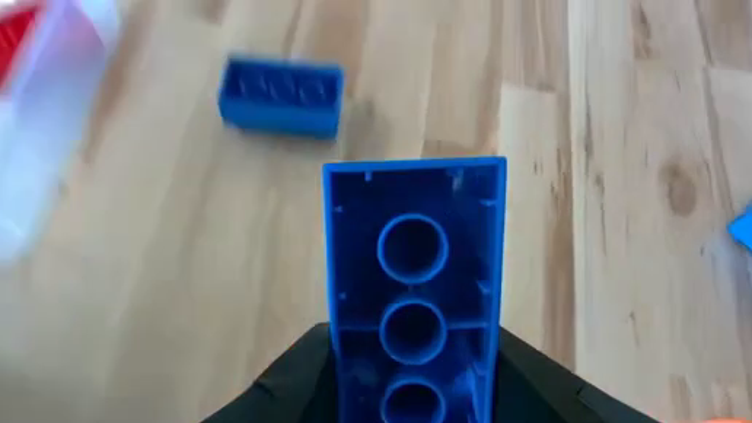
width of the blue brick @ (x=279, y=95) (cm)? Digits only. 3.7
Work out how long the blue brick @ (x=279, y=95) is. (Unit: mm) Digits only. 63
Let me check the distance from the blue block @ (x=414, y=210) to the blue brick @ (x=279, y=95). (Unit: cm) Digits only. 18.7
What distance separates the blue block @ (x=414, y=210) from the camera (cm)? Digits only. 9.3
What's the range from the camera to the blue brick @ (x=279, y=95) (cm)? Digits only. 25.2
